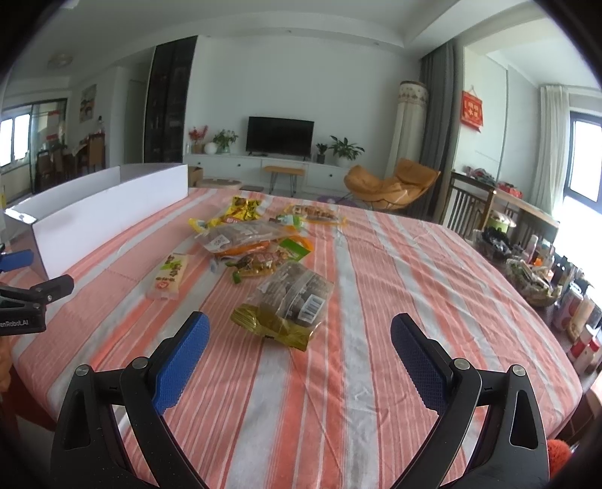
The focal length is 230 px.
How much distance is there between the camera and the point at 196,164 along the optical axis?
2.851 m

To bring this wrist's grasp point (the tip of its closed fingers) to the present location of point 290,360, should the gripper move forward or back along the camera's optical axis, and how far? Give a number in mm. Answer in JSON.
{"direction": "forward", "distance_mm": 68}

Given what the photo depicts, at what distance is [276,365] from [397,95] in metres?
3.310

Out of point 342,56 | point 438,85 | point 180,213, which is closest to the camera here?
point 180,213

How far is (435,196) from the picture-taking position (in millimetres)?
2213

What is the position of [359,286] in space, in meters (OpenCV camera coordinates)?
(0.088, 0.053, 0.320)

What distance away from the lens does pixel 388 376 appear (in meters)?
0.185

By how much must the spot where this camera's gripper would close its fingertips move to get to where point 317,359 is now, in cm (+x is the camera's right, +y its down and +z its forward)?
(1.7, 6.7, 7.2)

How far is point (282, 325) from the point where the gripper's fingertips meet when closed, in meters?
0.061

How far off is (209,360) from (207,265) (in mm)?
169

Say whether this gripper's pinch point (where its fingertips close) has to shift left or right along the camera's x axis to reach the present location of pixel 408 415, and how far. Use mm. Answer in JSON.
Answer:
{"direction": "right", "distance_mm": 94}

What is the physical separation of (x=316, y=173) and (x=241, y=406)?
2.798 meters

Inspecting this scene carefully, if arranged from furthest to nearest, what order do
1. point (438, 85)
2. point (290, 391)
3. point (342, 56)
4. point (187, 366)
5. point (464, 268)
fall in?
point (342, 56), point (438, 85), point (464, 268), point (290, 391), point (187, 366)

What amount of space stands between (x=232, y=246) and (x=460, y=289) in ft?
1.254

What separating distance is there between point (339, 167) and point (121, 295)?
2790mm

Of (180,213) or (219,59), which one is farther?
(219,59)

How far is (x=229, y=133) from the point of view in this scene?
2.784 metres

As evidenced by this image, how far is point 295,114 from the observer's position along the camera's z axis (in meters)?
2.635

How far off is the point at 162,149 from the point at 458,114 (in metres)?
3.840

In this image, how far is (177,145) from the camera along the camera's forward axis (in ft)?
9.089

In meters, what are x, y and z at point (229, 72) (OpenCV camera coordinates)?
(-0.943, -2.421, 2.409)

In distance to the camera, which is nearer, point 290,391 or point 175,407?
point 175,407

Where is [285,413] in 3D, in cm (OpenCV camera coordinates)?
(-1.0, 12.7, 14.8)

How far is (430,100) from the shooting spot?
6.597ft

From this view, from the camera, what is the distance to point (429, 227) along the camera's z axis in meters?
0.642

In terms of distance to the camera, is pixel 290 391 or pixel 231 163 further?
pixel 231 163

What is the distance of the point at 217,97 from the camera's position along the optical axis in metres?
2.572
